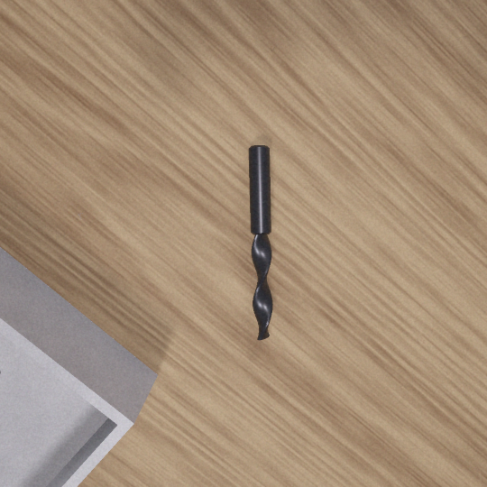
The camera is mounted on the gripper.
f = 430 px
Determine how far the end effector tips are from the drill bit. A rough figure will do.

12 cm.

Looking at the image, does the spot at (316, 354) sit to the right of the end effector?

Yes.

How far must the end effector move forward until its tips are level with the spot at (316, 354)? A rough figure will do.

12 cm.

How far past the fingertips, in the pointing direction, is the spot at (29, 474)? A rough figure will do.

9 cm.

Left or right: where is the spot at (29, 474) relative to the jaws?

Left.

Compute the distance between the fingertips and the spot at (271, 73). A rough figure will do.

16 cm.

In the gripper's own frame, where vertically is the spot at (29, 474) compared with the gripper's line of pointing? A rough figure will do.

Down 12 cm.

